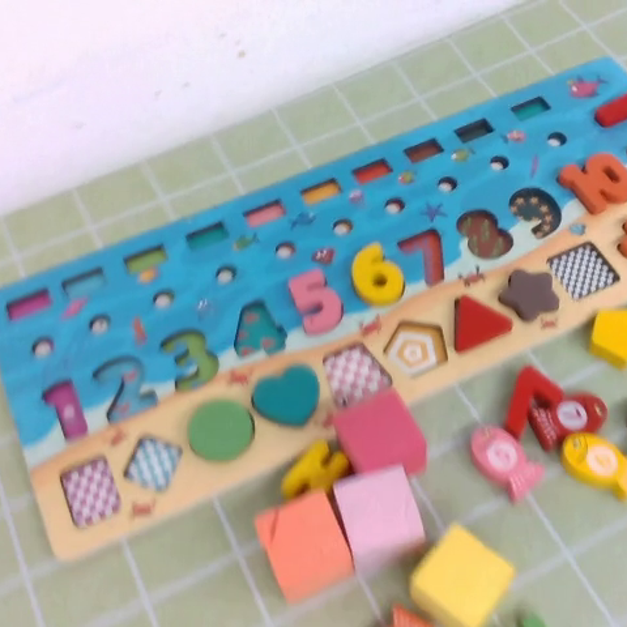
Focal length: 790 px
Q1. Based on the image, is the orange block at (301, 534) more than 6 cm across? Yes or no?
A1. No

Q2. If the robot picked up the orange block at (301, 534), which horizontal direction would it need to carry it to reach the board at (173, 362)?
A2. Left

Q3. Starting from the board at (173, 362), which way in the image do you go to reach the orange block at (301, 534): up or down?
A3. Down

